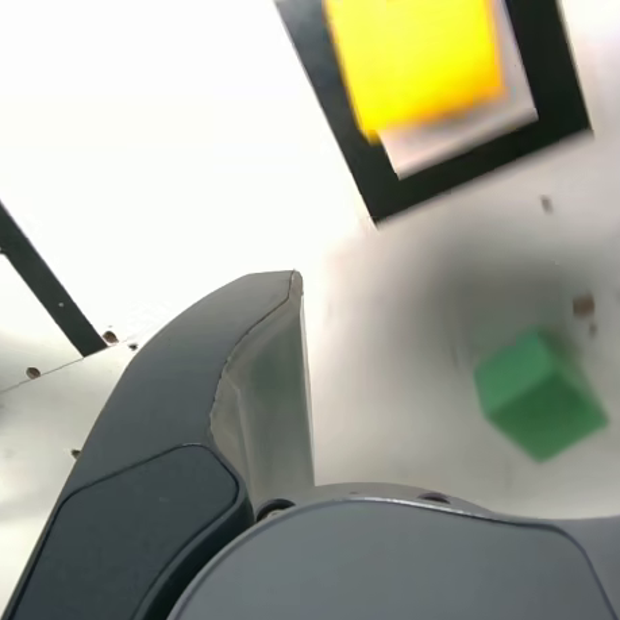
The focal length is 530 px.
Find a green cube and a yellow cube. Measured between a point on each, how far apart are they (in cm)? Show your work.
Green cube: at (538, 399), depth: about 23.5 cm
Yellow cube: at (418, 60), depth: about 14.4 cm
Gap across the image: about 13.0 cm
Depth gap = 23.5 - 14.4 = 9.1 cm
Distance = sqrt(gap across the image^2 + depth gap^2) = sqrt(13.0^2 + 9.1^2) = 15.9 cm
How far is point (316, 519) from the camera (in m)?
0.060
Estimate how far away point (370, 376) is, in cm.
29.0
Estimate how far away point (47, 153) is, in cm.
25.7
